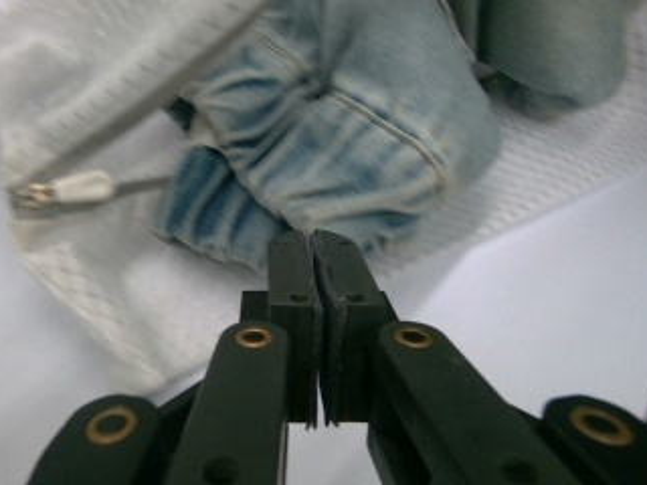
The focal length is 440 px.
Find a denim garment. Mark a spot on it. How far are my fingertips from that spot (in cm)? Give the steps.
Where the fingertips would meet: pixel (300, 271), depth ≈ 11.4 cm
Denim garment: pixel (342, 104), depth ≈ 14.2 cm
Ahead = object depth - fingertip depth = 14.2 - 11.4 = 2.8 cm
Right of the fingertips ≈ 1.6 cm
Down from the fingertips ≈ -5.2 cm
Straight-line distance = √(ahead² + right² + down²) = √(2.8² + 1.6² + (-5.2)²) = 6.1 cm
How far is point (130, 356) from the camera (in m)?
0.156
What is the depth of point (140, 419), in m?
0.055
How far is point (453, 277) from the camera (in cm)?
17.9
